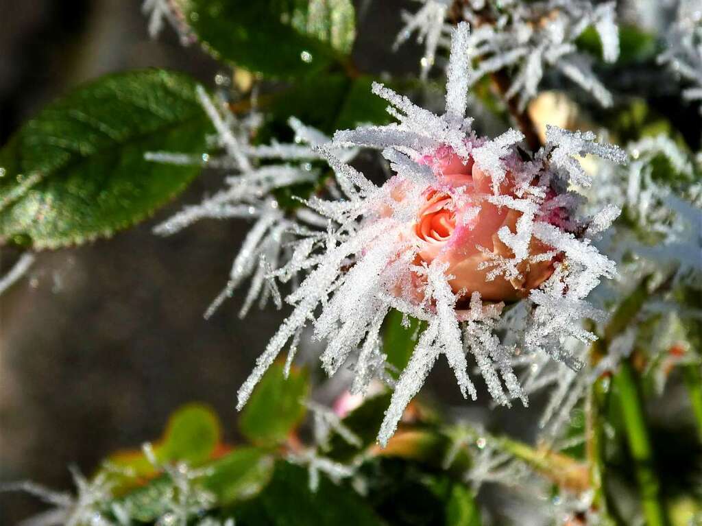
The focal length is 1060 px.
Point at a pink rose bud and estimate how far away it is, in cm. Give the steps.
Location: (472, 230)
Edges: (421, 159), (523, 297)
Apparent size = sqrt((523 - 421)**2 + (297 - 159)**2) = 172 px
Actual size ~ 3.0 cm
Depth = focal length * actual size / apparent size = 1060 * 3.0 / 172 = 18.5 cm
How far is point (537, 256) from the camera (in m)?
0.188
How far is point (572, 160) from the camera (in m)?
0.192
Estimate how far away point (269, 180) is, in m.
0.269
